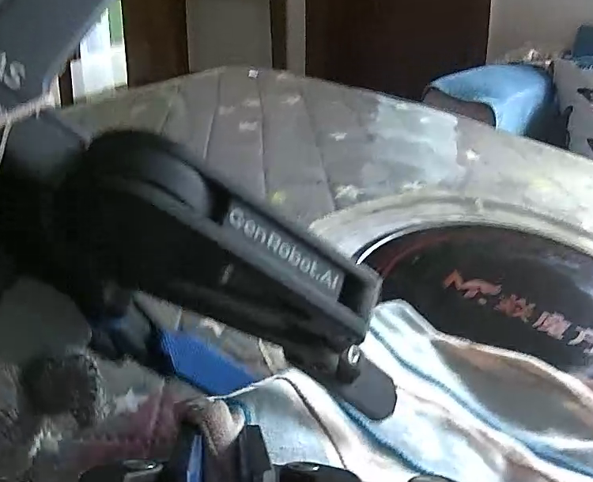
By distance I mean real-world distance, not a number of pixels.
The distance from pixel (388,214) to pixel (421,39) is 2.09 m.
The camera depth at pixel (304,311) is 0.16 m.
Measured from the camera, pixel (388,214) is 0.46 m away.
